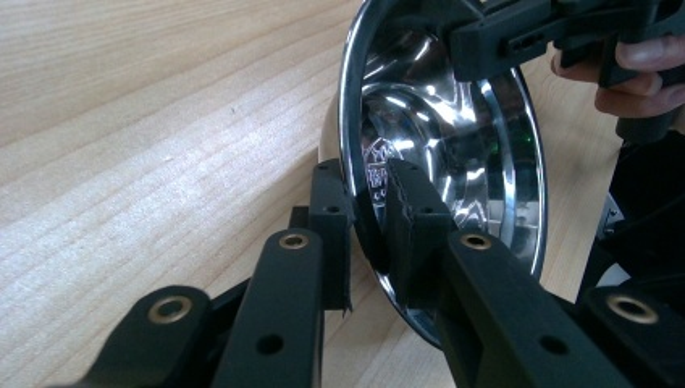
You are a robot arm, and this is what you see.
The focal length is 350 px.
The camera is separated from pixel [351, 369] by 13.6 cm.
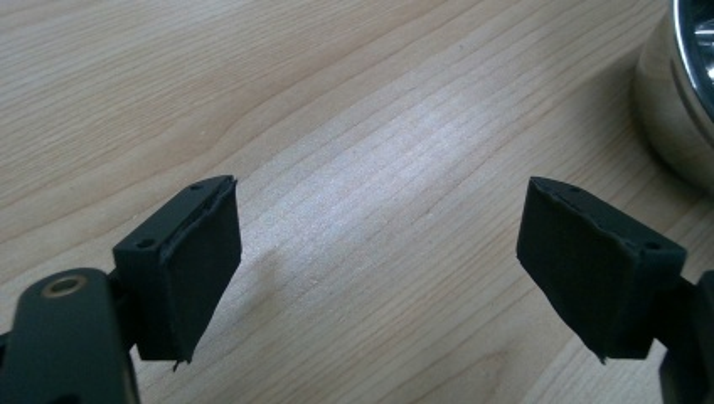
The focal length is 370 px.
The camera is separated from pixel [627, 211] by 14.9 cm.
